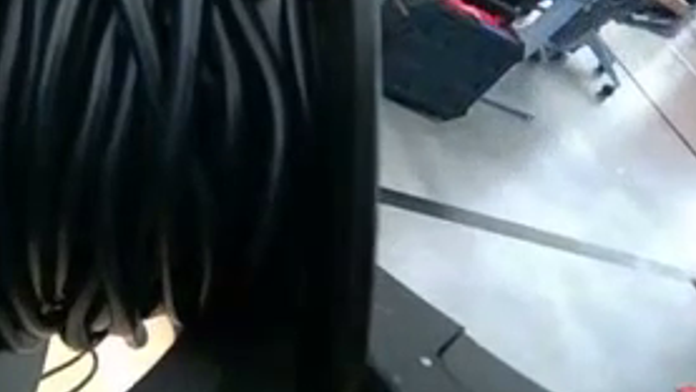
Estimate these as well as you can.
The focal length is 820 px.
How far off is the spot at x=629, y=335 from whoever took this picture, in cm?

280.5 centimeters

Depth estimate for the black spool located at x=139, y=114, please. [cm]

8.8 centimeters

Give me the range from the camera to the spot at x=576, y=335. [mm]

2571 millimeters

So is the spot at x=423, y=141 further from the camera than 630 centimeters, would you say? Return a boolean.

false

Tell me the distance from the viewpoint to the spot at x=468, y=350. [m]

0.073 meters

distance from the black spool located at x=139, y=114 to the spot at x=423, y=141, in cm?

269.9 centimeters

